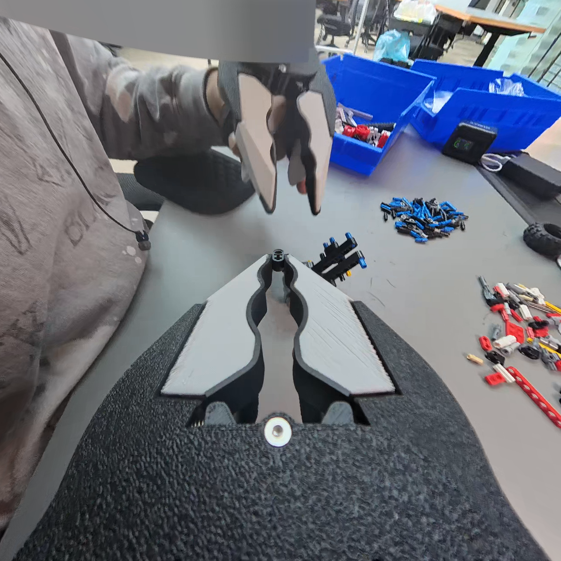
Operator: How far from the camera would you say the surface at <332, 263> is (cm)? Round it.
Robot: Roughly 22 cm.
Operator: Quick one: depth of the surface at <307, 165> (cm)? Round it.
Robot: Estimated at 19 cm.
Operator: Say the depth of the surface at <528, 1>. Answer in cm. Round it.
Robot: It's 376 cm away.
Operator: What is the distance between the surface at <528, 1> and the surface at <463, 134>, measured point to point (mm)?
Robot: Looks like 6404 mm.
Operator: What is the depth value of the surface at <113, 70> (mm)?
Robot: 296 mm.
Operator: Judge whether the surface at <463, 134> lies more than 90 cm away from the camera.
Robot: no
